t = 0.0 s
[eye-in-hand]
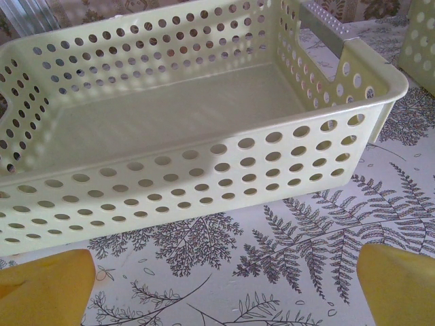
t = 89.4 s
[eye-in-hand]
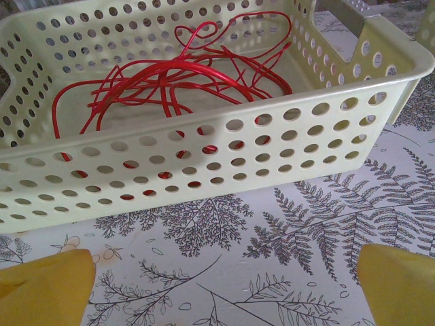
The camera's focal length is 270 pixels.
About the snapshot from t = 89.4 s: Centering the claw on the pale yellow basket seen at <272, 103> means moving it 2.3 cm to the right and 4.3 cm up.
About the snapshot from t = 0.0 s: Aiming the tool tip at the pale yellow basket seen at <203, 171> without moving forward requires 1.1 cm to the left and 0.3 cm up.
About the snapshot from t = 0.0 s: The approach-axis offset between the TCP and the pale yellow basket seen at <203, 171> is 6.3 cm.
